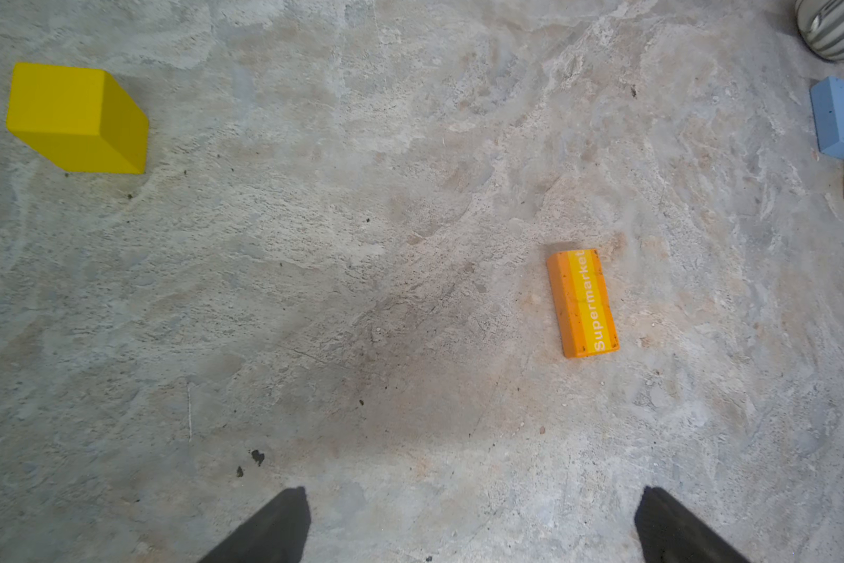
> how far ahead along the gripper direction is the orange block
around 118mm
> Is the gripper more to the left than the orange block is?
yes
